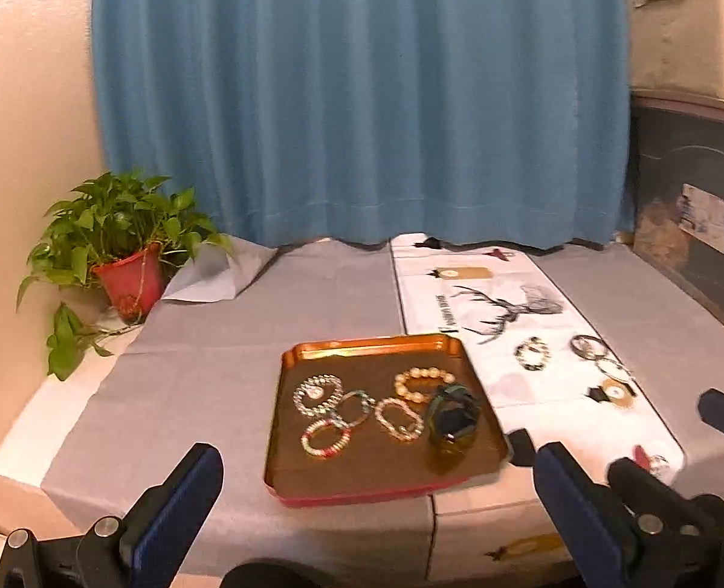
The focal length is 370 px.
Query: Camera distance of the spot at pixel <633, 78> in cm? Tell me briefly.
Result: Roughly 59.2 centimetres.
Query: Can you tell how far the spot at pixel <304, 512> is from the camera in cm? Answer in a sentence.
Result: The spot at pixel <304, 512> sits about 31.0 centimetres away.
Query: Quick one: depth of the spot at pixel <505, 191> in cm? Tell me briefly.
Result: Depth: 77.9 centimetres.
